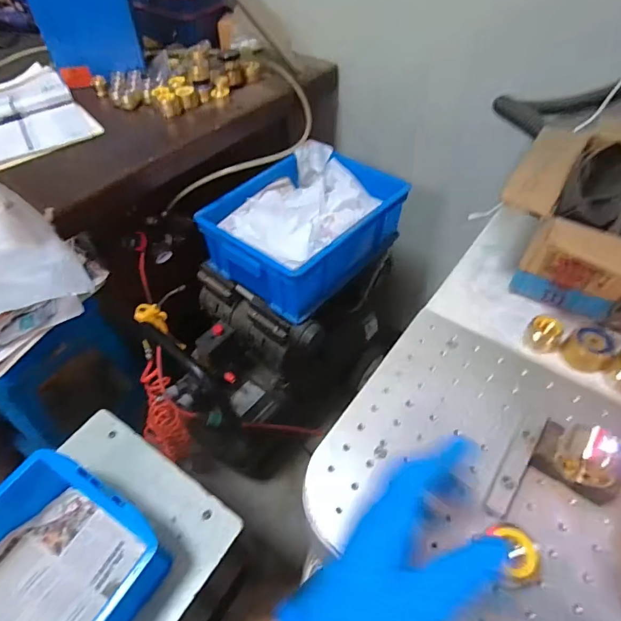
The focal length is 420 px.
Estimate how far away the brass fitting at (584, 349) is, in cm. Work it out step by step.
Endpoints: (559, 349), (615, 349)
Physical span ≈ 5.7 cm
Span in the image = 615 − 559 = 56 px
Distance from the camera = focal length × physical span / span in the image = 420 × 5.7 / 56 = 42.8 cm
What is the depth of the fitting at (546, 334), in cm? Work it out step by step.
Endpoints: (523, 333), (564, 333)
Physical span ≈ 4.3 cm
Span in the image = 564 − 523 = 41 px
Distance from the camera = focal length × physical span / span in the image = 420 × 4.3 / 41 = 44.0 cm
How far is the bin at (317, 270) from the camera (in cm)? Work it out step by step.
Endpoints: (235, 283), (371, 166)
Physical span ≈ 35.0 cm
Span in the image = √((371 − 235)² + (283 − 166)²) = 179 px
Distance from the camera = focal length × physical span / span in the image = 420 × 35.0 / 179 = 82.1 cm
